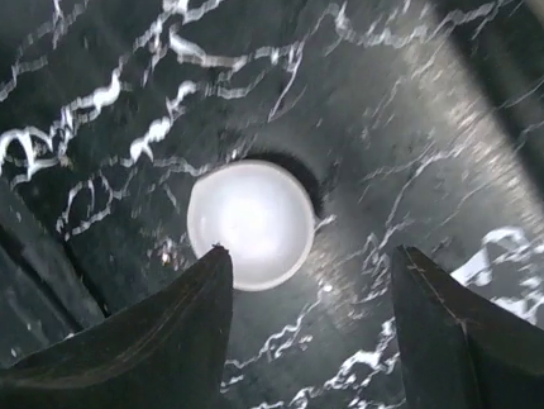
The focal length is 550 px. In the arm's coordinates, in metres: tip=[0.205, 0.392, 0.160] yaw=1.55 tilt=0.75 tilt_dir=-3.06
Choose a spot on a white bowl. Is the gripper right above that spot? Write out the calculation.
White bowl: pixel (251, 208)
Spot straight below the gripper: (328, 182)
Offset right in the image ≈ -0.039 m
Offset up in the image ≈ -0.012 m
Image right, in the arm's axes = (cos(yaw), sin(yaw)) = (cos(1.55), sin(1.55)) = (0.021, 1.000)
Image up, in the arm's axes = (-sin(yaw), cos(yaw)) = (-1.000, 0.021)
Move = offset right × image right + offset up × image up = -0.039 × (0.021, 1.000) + (-0.012) × (-1.000, 0.021) = (0.011, -0.039) m
Goal = tip + move = (0.205, 0.392) + (0.011, -0.039) = (0.216, 0.353) m
Length of the move = √(0.011² + (-0.039)²) = 0.041 m
Lined up (within 0.02 m)? 0.041 ≥ 0.02, so no
